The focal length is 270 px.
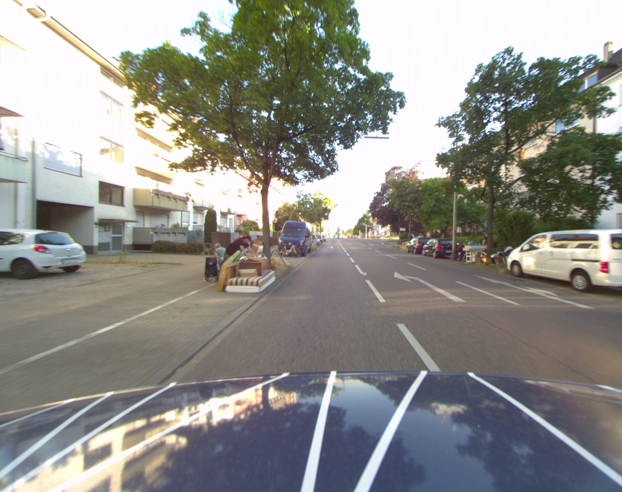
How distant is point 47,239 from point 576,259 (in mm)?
16272

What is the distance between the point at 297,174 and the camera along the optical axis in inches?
545

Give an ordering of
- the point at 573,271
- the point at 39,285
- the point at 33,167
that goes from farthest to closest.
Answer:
the point at 33,167 → the point at 39,285 → the point at 573,271

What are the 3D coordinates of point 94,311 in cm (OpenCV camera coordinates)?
(-439, 134, 597)

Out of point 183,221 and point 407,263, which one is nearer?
point 407,263

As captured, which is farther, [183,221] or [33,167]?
[183,221]

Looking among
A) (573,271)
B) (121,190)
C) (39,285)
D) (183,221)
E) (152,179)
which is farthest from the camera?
(183,221)

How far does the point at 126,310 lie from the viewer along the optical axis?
610 centimetres

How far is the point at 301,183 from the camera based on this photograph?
12733 millimetres

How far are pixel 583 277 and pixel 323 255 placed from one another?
50.8ft

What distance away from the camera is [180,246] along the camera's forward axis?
1906 centimetres

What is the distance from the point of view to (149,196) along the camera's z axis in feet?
65.3

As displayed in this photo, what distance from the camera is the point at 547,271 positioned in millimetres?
8338

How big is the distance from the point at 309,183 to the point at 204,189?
21.3 meters

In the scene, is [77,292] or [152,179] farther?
[152,179]

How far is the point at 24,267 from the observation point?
8636mm

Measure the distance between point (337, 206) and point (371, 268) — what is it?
144ft

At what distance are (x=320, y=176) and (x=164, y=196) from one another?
14562mm

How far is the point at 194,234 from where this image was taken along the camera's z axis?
2576 centimetres

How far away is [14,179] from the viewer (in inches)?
460

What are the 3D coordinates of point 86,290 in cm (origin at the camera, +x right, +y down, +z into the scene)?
(-603, 119, 791)

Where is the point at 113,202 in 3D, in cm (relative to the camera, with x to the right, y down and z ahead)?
(-1320, -295, 1929)

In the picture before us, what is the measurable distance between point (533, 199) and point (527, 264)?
4536mm
